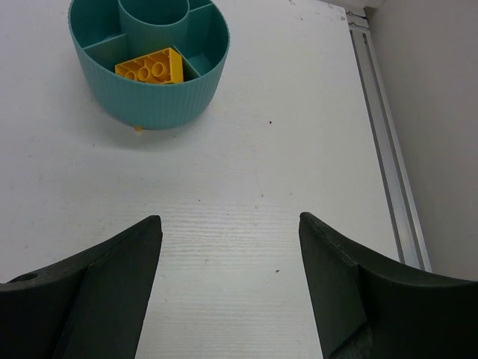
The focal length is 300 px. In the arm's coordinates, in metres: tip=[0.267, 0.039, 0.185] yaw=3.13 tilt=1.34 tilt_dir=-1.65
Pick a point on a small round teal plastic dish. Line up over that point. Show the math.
Small round teal plastic dish: at (133, 102)
Spot straight below the gripper: (195, 272)
Offset right in the picture ~ -0.074 m
Offset up in the picture ~ 0.138 m
Picture right, in the arm's axes = (cos(yaw), sin(yaw)) = (cos(3.13), sin(3.13)) = (-1.000, 0.012)
Picture up, in the arm's axes = (-sin(yaw), cos(yaw)) = (-0.012, -1.000)
Move = offset right * picture right + offset up * picture up = -0.074 * (-1.000, 0.012) + 0.138 * (-0.012, -1.000) = (0.072, -0.139) m
Target = tip + move = (0.267, 0.039) + (0.072, -0.139) = (0.339, -0.100) m
Length of the move = sqrt(0.072**2 + (-0.139)**2) = 0.157 m
Lined up before the move (within 0.02 m)? 0.157 >= 0.02, so no
